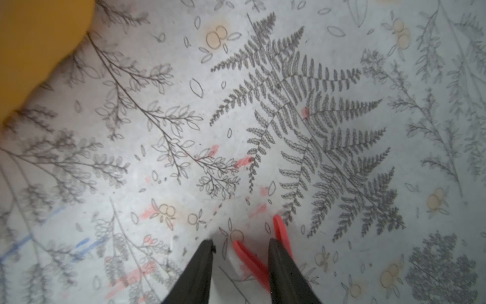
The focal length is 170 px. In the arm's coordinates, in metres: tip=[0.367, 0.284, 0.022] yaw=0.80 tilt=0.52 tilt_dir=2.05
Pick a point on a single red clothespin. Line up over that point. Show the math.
Single red clothespin: at (249, 260)
Where the gripper would land: (240, 245)
Gap right in the picture ~ 0.005 m
Gap up in the picture ~ -0.008 m
Picture right, in the arm's axes = (cos(yaw), sin(yaw)) = (cos(0.80), sin(0.80)) = (0.697, 0.717)
Picture up, in the arm's axes = (-sin(yaw), cos(yaw)) = (-0.717, 0.697)
Move = gap right * picture right + gap up * picture up = 0.005 * (0.697, 0.717) + (-0.008) * (-0.717, 0.697) = (0.009, -0.002) m
Target = tip + move = (0.367, 0.284) + (0.009, -0.002) = (0.376, 0.282) m
Distance to move = sqrt(0.009**2 + (-0.002)**2) = 0.009 m
Already lined up (within 0.02 m)? 0.009 < 0.02, so yes
